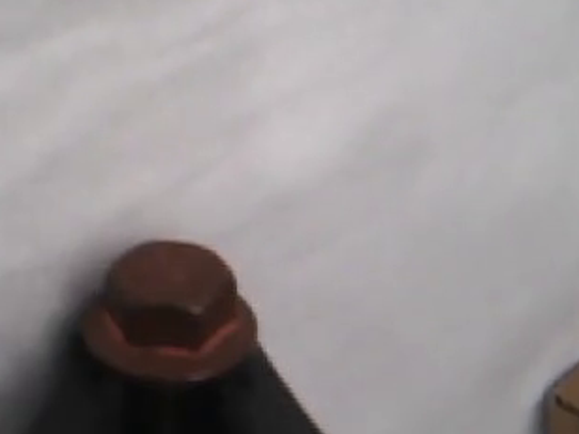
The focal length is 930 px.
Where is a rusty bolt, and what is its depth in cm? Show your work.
Position in the image: (170, 320)
Edge pixels: (89, 310), (250, 310)
Apparent size = 250 - 89 = 161 px
True size ≈ 1.8 cm
Depth = focal length × true size / apparent size = 930 × 1.8 / 161 = 10.4 cm
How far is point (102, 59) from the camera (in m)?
0.10
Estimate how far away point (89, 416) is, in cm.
9.3
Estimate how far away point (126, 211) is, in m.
0.11
